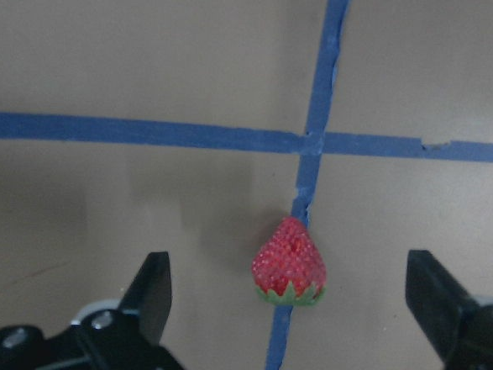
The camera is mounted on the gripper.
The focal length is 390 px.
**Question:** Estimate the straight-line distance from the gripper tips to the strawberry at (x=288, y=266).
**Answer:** 0.2 cm

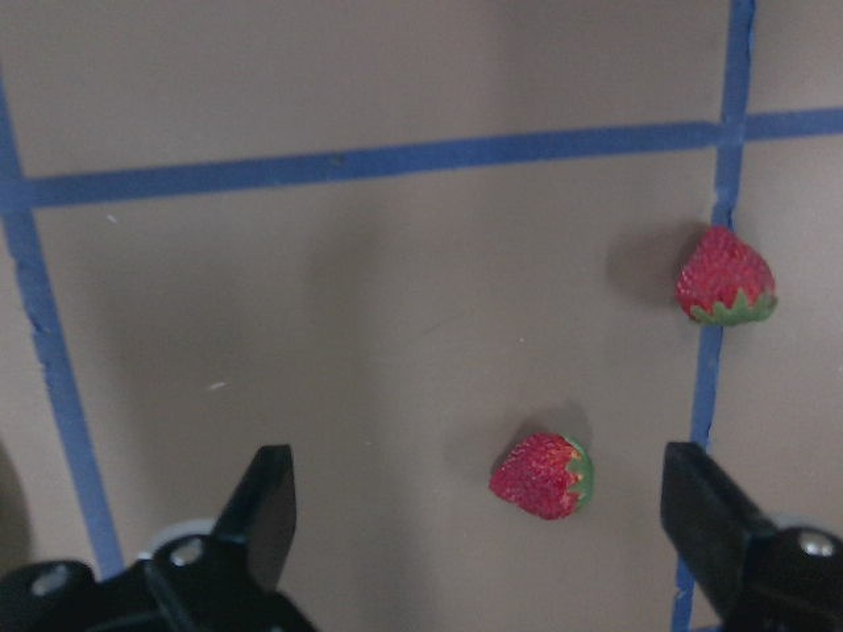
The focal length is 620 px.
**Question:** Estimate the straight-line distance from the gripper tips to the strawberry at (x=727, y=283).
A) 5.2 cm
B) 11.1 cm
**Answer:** B

